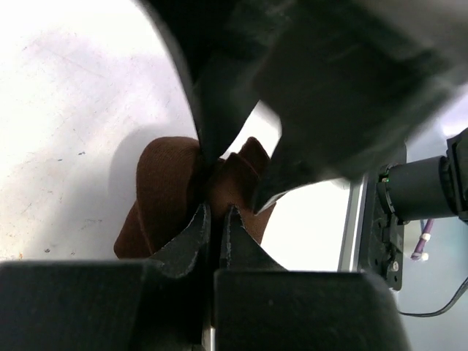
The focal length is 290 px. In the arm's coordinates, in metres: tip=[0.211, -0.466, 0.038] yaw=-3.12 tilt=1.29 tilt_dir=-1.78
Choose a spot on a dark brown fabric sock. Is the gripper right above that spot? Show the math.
Dark brown fabric sock: at (174, 180)
Going straight down, the gripper lands at: (221, 211)
Gap right in the picture ~ -0.029 m
Gap up in the picture ~ 0.011 m
Picture right, in the arm's axes = (cos(yaw), sin(yaw)) = (cos(-3.12), sin(-3.12)) = (-1.000, -0.022)
Picture up, in the arm's axes = (-sin(yaw), cos(yaw)) = (0.022, -1.000)
Move = gap right * picture right + gap up * picture up = -0.029 * (-1.000, -0.022) + 0.011 * (0.022, -1.000) = (0.029, -0.010) m
Target = tip + move = (0.211, -0.466) + (0.029, -0.010) = (0.240, -0.476) m
Distance to move = sqrt(0.029**2 + (-0.010)**2) = 0.031 m
Lined up (within 0.02 m)? 0.031 >= 0.02, so no
